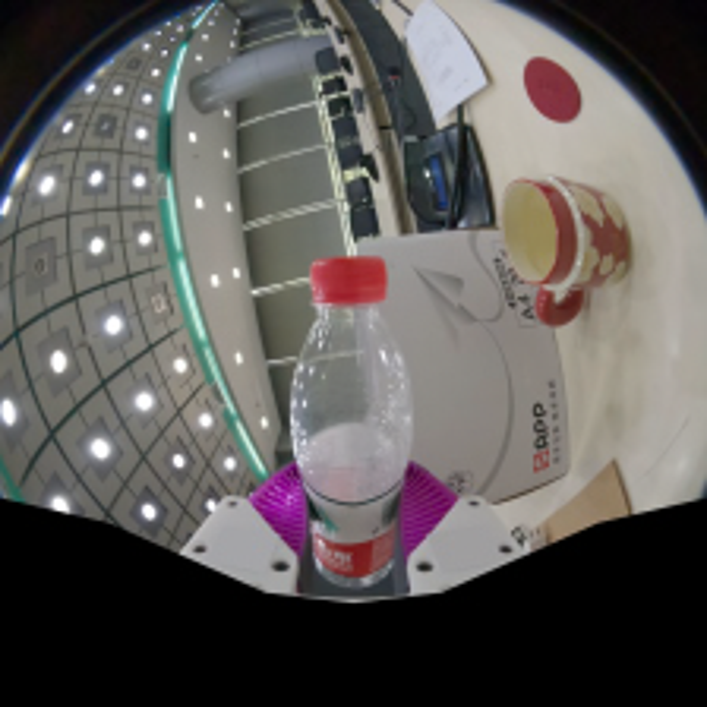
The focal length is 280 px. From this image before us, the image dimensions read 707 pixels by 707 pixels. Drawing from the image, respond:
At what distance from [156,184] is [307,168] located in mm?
3235

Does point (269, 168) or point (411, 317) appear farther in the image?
point (269, 168)

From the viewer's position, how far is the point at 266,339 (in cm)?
525.7

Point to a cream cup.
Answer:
(572, 241)

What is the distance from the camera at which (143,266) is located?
203.6 centimetres

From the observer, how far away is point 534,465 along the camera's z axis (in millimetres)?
228

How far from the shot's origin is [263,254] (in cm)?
491.2

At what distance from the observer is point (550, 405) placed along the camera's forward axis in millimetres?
238

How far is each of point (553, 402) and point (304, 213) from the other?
5.352 metres

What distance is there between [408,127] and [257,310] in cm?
448.8

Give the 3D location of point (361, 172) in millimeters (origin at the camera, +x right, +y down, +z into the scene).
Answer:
(115, -3347, 4337)

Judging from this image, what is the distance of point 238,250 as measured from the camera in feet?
14.786

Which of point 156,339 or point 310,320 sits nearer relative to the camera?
point 156,339

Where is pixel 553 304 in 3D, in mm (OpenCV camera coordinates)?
(169, -40, 186)

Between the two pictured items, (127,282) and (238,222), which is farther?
(238,222)

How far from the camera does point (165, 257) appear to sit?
2.443m

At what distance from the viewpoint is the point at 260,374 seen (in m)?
4.815

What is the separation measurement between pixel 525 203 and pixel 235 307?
4.570 m

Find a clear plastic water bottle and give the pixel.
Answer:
(348,405)
